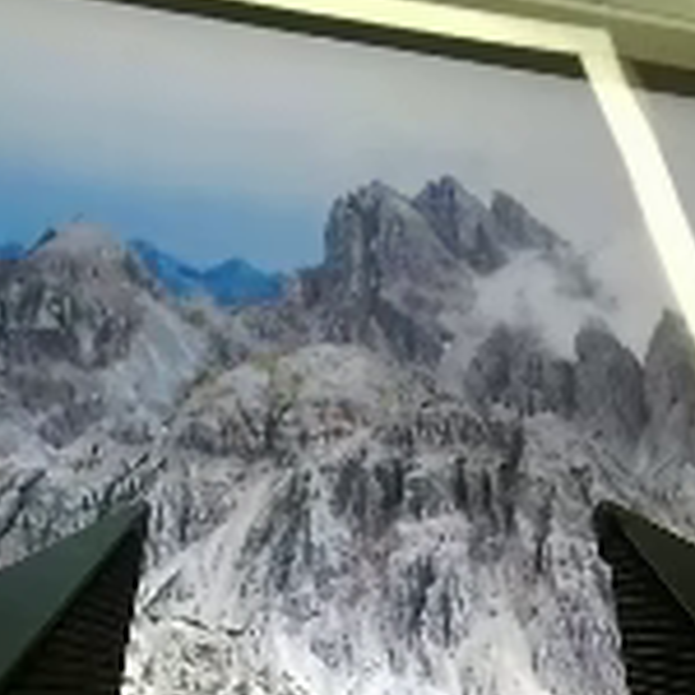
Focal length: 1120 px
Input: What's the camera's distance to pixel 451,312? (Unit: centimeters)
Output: 69.5
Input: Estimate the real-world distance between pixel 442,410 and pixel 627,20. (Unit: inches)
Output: 18.7
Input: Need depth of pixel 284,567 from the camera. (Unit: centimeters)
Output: 56.2
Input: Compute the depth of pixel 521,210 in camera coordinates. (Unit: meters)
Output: 0.768
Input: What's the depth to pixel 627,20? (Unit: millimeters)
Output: 951
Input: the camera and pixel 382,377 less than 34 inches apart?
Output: Yes.
